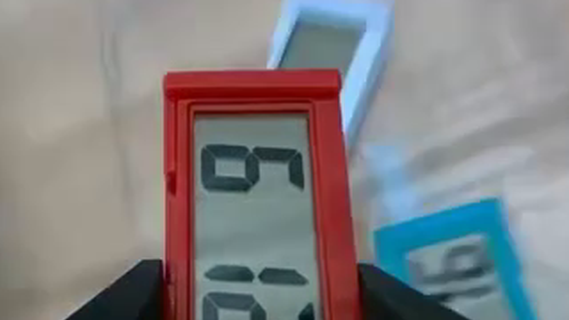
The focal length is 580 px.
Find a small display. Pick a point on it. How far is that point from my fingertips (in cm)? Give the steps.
Where the fingertips would meet: at (254, 287), depth ≈ 11.0 cm
Small display: at (256, 296), depth ≈ 10.2 cm
Forward = object depth − fingertip depth = 10.2 − 11.0 = -0.8 cm
Right of the fingertips ≈ 0.0 cm
Down from the fingertips ≈ 0.0 cm
Total distance = √(forward² + right² + down²) = √((-0.8)² + 0.0² + 0.0²) = 0.8 cm
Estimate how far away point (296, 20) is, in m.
0.213
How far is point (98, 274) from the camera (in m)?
0.214
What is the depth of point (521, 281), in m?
0.170
